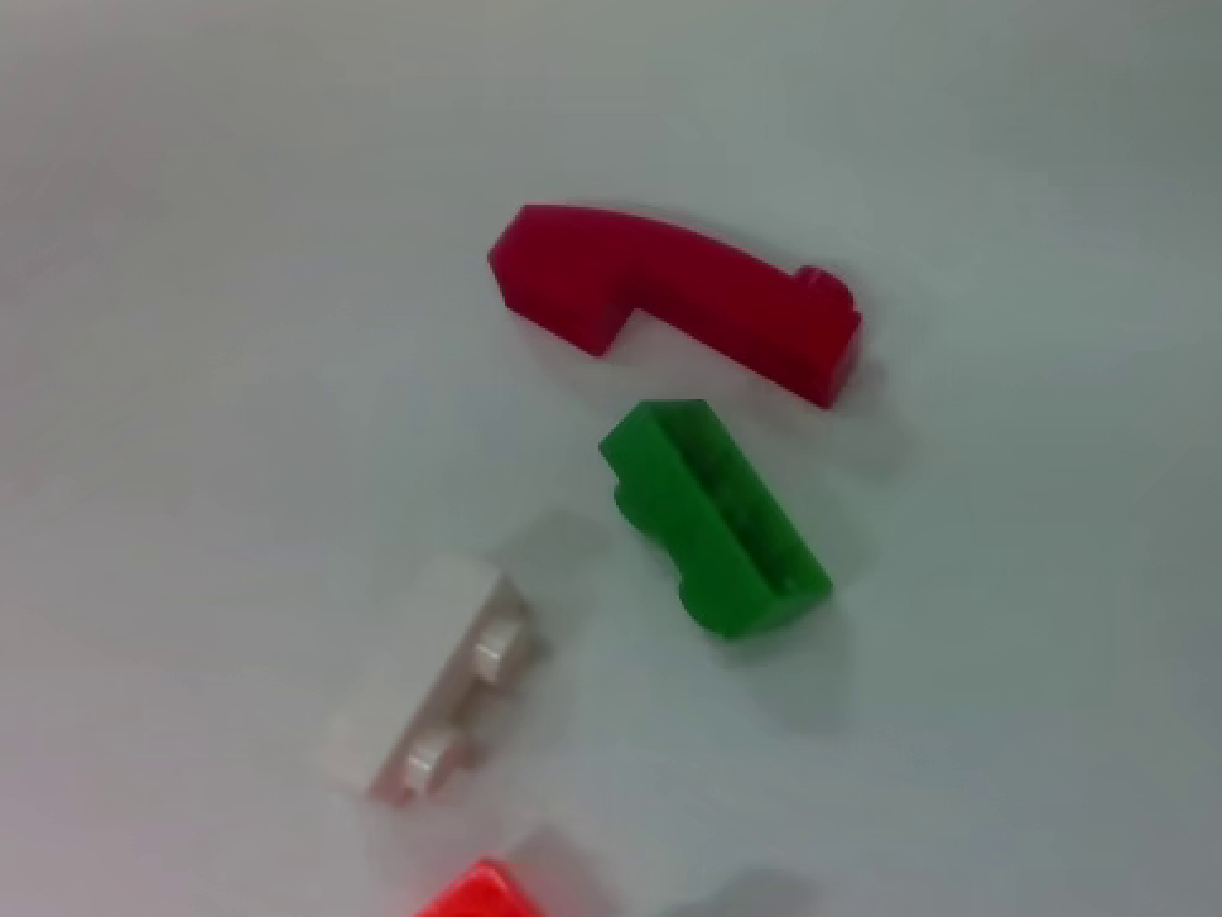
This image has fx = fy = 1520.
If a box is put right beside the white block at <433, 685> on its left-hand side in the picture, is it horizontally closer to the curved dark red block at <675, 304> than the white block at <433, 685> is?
no
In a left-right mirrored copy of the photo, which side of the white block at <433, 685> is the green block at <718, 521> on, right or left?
left
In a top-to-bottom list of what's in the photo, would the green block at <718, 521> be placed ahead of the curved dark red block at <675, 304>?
no
